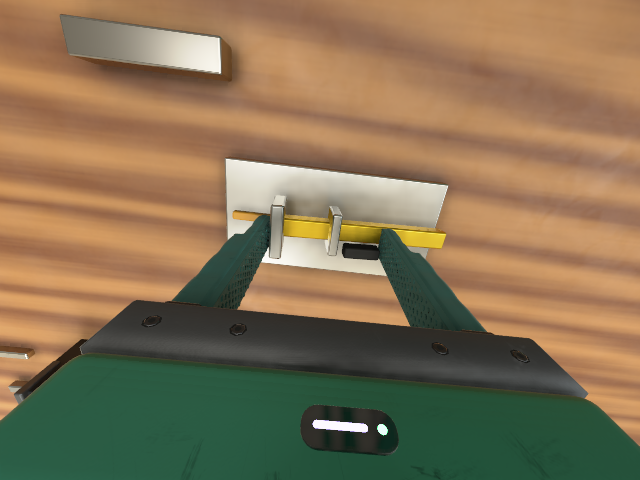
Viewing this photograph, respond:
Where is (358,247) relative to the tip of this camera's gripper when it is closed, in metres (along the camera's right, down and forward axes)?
(0.027, 0.010, -0.008)

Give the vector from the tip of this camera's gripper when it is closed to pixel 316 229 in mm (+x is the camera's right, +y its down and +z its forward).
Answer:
(-8, -5, -7)

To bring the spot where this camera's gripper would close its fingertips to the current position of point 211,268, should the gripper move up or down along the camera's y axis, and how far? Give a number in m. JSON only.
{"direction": "down", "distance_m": 0.018}

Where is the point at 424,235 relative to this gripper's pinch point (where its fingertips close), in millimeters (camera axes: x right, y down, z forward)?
(85, 0, 2)

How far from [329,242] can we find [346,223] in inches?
0.87

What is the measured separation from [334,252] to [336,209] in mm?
35

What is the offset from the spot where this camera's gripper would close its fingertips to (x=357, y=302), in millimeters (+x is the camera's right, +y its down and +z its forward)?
(38, 76, 74)

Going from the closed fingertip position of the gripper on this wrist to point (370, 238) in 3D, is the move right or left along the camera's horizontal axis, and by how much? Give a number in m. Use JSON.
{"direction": "right", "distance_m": 0.038}

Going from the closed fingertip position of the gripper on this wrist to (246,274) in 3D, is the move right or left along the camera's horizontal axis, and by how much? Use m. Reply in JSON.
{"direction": "left", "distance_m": 0.046}

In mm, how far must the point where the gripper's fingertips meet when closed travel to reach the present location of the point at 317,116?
102

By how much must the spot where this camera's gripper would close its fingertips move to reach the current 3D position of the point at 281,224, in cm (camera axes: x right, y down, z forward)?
(-3.4, -0.8, -2.5)

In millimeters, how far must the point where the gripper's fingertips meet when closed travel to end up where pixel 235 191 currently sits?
92

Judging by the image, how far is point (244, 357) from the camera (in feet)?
0.20

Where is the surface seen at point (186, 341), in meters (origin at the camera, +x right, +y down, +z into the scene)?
(-0.035, 0.026, 0.064)

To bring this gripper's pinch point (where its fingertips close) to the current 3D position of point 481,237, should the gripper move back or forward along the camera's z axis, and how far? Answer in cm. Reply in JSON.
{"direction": "forward", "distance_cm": 4.2}

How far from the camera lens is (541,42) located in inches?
7.42

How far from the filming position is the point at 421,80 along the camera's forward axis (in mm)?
199

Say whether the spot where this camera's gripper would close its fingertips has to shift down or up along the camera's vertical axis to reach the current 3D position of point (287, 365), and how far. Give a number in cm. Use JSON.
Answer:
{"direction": "down", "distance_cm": 3.5}

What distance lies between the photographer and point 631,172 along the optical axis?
224mm

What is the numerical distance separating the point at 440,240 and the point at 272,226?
0.14m
